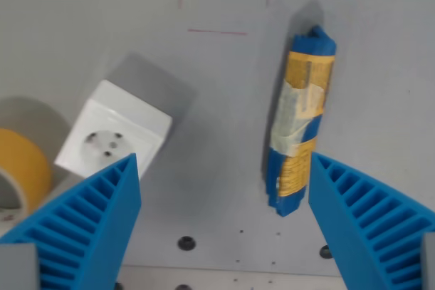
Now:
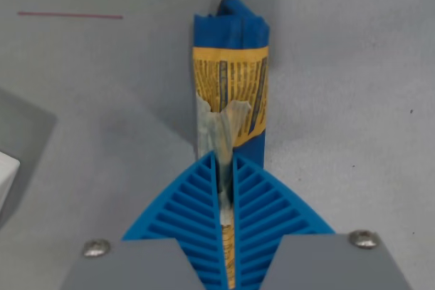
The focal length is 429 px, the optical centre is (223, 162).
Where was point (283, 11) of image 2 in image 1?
[337, 33]
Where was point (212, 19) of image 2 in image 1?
[304, 38]
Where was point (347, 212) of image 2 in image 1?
[366, 157]
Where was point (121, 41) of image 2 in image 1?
[242, 48]
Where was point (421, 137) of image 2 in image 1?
[413, 110]
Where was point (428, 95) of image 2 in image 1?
[418, 84]
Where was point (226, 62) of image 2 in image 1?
[310, 62]
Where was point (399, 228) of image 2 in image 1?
[397, 168]
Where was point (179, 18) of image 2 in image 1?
[277, 35]
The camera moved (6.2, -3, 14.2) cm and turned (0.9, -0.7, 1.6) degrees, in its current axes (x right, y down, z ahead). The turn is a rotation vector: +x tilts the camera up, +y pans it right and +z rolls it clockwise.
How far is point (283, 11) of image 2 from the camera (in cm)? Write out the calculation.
Match in image 1: (337, 33)
Lens distortion: small
Without the rotation = (337, 33) rotated by (-0.9, 0.7, -1.6) degrees = (339, 37)
Parallax in x = 339 − 283 = 56 px
Pixels from centre = 339 − 223 = 116 px
Depth = (focal length × move right − pixels from centre × move ahead) / parallax = (429 × 6.2 − 116 × 14.2) / 56 = (2659.8 − 1647.2) / 56 = 1012.6 / 56 = 18.1 cm
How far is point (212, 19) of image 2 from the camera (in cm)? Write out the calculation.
Match in image 1: (304, 38)
Lens distortion: small
Without the rotation = (304, 38) rotated by (-0.9, 0.7, -1.6) degrees = (306, 43)
Parallax in x = 306 − 212 = 94 px
Pixels from centre = 306 − 223 = 83 px
Depth = (focal length × move right − pixels from centre × move ahead) / parallax = (429 × 6.2 − 83 × 14.2) / 94 = (2659.8 − 1178.6) / 94 = 1481.2 / 94 = 15.8 cm
